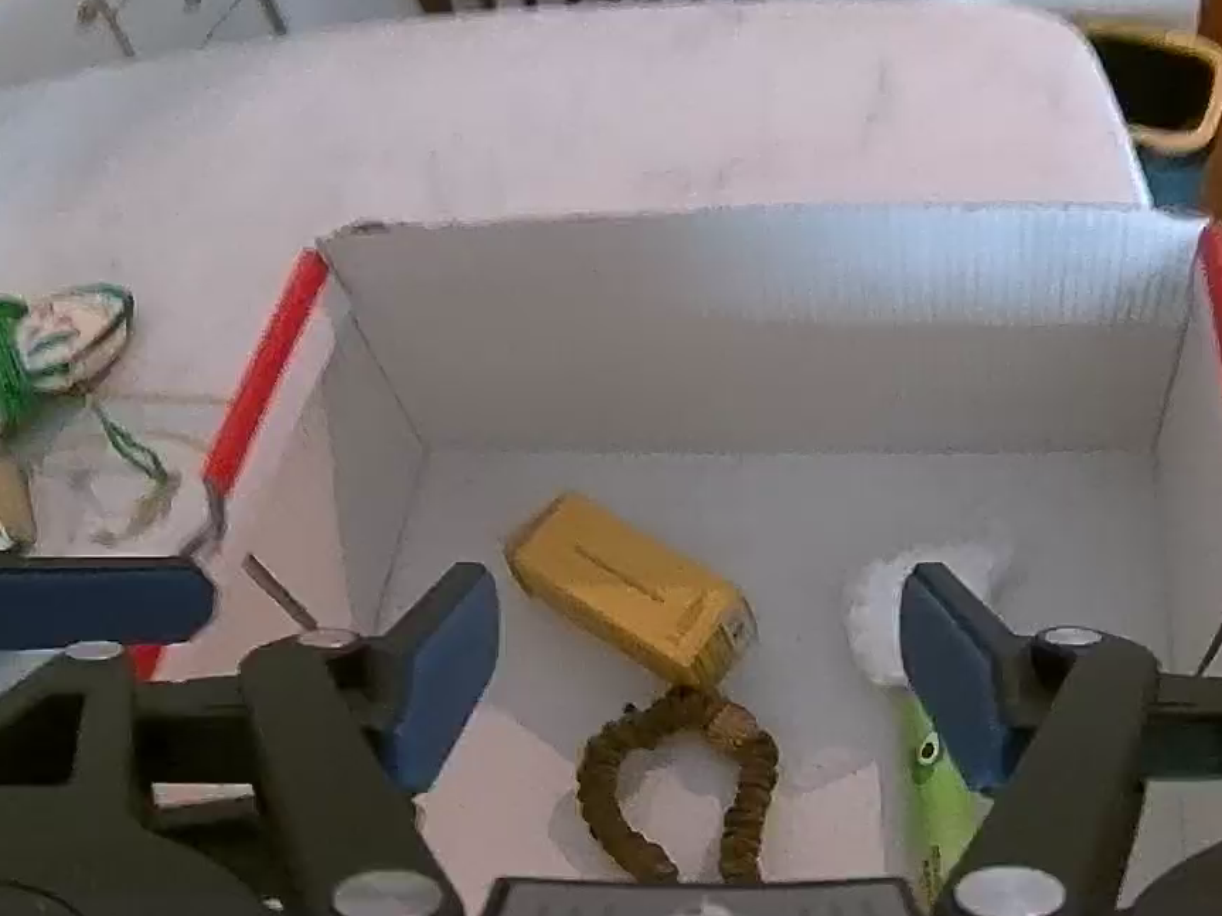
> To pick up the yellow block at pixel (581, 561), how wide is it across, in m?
0.034 meters.
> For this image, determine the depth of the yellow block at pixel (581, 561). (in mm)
321 millimeters.
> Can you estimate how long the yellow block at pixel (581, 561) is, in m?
0.078 meters.
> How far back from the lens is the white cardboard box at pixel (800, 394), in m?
0.350 meters.
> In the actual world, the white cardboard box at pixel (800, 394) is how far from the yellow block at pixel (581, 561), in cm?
9.1 centimeters.
